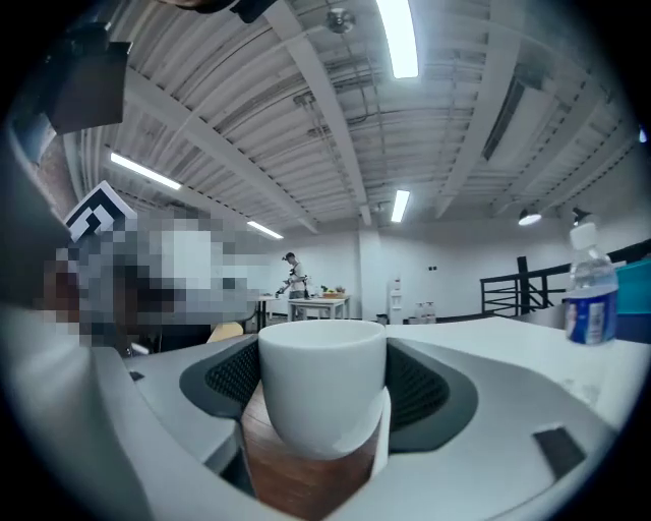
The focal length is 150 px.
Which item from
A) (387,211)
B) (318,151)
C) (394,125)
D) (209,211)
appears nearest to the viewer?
(394,125)

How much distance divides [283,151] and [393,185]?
2.078 meters

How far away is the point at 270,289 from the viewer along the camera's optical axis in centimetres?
453.8

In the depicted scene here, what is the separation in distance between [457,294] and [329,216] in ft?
12.244

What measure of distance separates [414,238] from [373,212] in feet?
4.008

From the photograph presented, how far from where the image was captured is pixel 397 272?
342.7 cm

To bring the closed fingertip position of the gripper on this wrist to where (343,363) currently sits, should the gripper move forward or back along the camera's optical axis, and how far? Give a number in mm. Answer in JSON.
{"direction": "back", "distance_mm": 46}

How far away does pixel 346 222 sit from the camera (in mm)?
4124

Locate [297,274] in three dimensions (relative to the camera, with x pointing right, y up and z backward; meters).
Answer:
(-0.522, -0.289, -2.889)

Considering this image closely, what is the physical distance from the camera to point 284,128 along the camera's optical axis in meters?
1.551

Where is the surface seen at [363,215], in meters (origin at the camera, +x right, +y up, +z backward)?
(0.853, 0.967, -3.241)

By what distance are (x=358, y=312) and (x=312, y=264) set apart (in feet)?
5.879

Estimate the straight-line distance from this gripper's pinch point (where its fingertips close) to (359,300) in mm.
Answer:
3844

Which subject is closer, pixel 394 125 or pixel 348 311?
pixel 394 125

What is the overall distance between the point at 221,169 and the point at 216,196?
37.86 inches

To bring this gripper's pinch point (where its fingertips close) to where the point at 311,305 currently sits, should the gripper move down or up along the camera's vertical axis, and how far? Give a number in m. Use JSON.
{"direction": "down", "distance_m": 0.602}

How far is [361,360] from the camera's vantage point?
0.206ft

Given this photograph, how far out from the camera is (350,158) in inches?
68.28

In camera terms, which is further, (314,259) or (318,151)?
(314,259)

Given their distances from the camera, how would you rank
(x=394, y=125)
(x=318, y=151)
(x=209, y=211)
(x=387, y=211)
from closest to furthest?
(x=394, y=125) → (x=318, y=151) → (x=209, y=211) → (x=387, y=211)

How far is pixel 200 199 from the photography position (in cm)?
259.0

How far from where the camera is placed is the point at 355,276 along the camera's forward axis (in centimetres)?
384.7

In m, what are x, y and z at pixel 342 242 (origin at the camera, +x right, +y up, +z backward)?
(0.470, 0.443, -4.080)

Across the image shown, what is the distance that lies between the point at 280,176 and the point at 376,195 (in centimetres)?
198.5

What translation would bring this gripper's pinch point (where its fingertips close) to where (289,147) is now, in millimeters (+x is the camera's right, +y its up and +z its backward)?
(-492, 1634, -1744)

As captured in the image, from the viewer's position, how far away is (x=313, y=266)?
4248 mm

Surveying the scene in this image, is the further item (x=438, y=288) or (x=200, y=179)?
(x=438, y=288)
